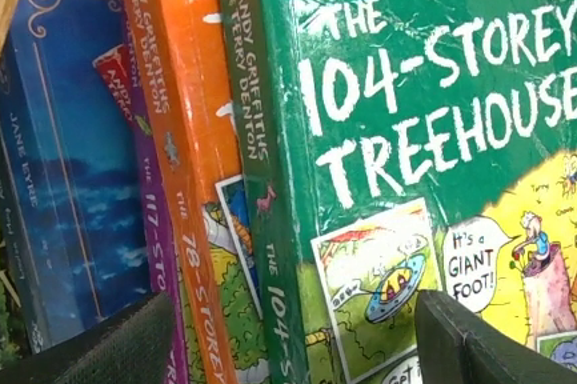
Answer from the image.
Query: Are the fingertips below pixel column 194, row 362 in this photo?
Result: no
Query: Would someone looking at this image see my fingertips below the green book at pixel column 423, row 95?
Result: yes
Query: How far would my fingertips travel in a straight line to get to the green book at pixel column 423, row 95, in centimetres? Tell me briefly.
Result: roughly 6cm
